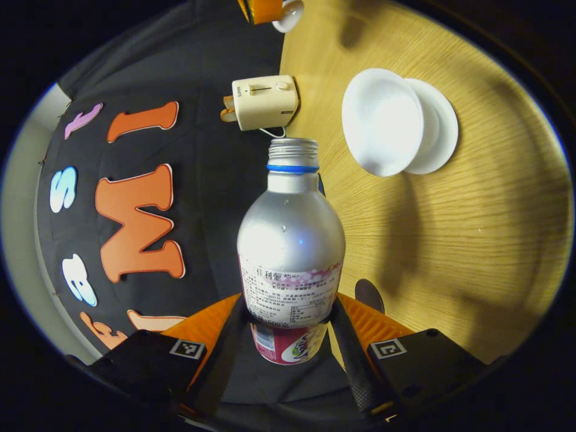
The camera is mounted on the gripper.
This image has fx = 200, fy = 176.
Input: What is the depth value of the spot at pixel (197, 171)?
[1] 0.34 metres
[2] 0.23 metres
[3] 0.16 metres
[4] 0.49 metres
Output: [4]
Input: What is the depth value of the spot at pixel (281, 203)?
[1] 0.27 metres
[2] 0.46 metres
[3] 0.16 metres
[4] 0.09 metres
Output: [4]
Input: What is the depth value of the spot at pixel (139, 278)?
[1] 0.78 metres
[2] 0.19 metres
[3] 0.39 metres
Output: [3]
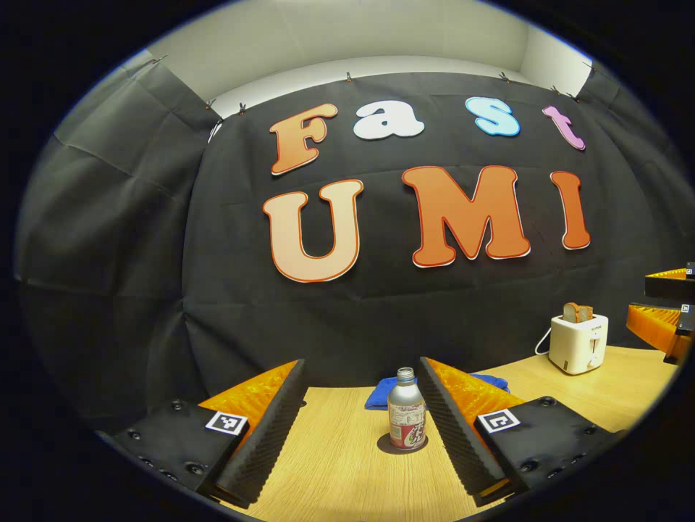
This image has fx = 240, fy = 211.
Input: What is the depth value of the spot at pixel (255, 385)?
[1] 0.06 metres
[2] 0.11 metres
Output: [2]
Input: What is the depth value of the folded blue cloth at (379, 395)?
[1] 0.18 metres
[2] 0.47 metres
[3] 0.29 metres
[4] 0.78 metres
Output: [2]
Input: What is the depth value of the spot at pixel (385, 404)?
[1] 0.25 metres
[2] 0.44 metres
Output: [2]
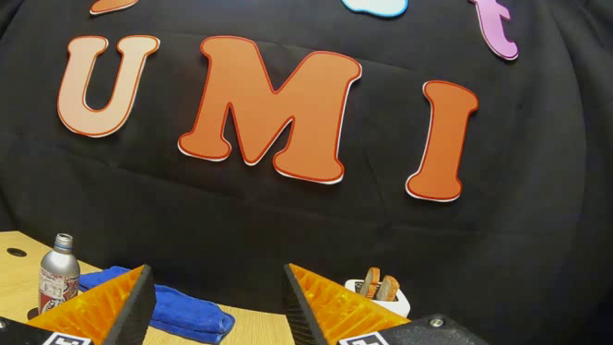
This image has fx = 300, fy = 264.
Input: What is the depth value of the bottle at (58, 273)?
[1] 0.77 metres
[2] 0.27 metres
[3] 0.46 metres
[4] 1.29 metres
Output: [2]
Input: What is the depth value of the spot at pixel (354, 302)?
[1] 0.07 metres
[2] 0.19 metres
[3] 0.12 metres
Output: [3]
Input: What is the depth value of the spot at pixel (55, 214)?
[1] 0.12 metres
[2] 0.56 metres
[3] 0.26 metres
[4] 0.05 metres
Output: [2]
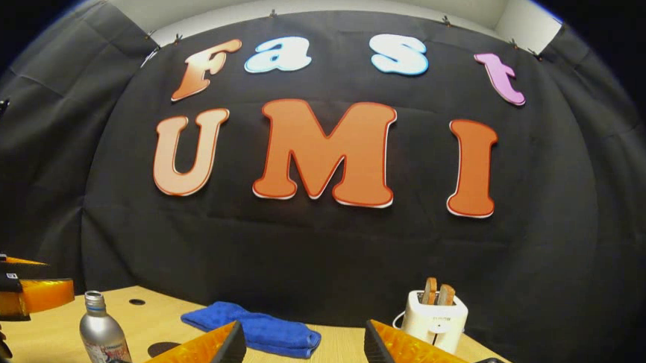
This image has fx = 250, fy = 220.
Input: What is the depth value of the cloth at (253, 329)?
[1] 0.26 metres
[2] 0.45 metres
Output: [2]
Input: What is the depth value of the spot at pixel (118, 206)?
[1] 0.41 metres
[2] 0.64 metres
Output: [2]
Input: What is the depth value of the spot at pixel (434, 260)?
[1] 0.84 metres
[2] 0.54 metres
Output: [2]
